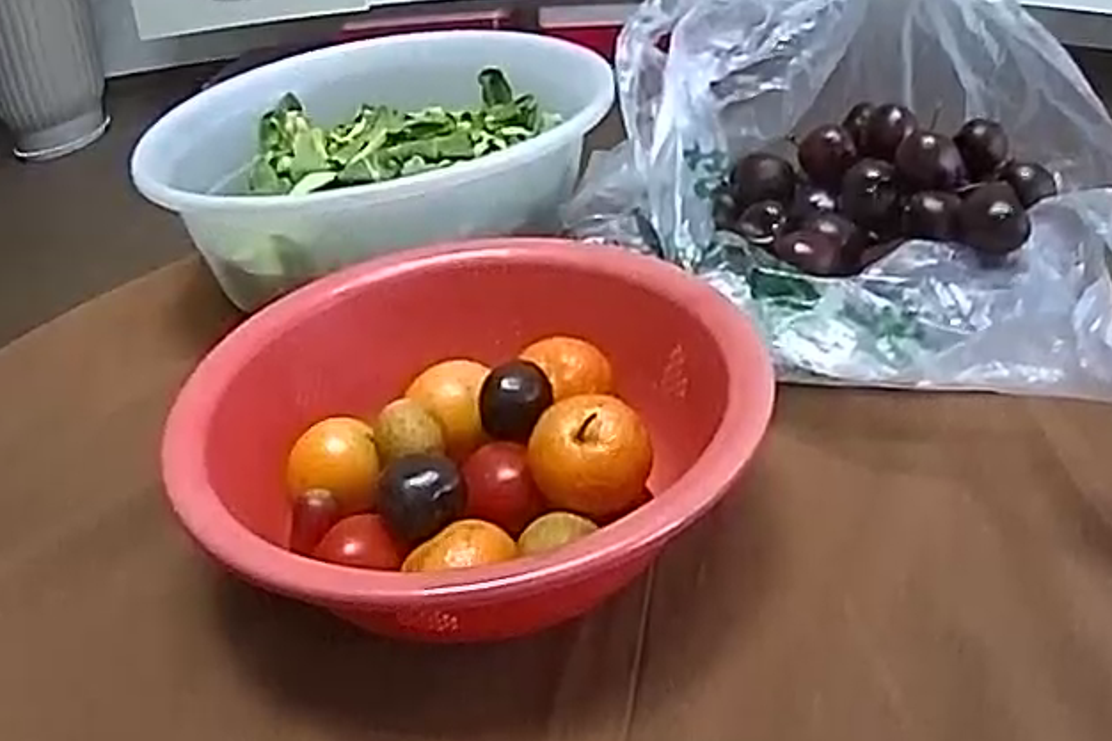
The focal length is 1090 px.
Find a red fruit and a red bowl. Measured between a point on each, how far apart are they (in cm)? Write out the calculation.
Red fruit: at (501, 491), depth: about 35.1 cm
Red bowl: at (352, 338), depth: about 40.2 cm
Gap in the image plane: about 8.5 cm
Depth gap = 40.2 - 35.1 = 5.1 cm
Total distance = sqrt(gap in the image plane^2 + depth gap^2) = sqrt(8.5^2 + 5.1^2) = 9.9 cm
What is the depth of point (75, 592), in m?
0.36
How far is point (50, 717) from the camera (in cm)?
31.6
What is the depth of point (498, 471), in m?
0.35
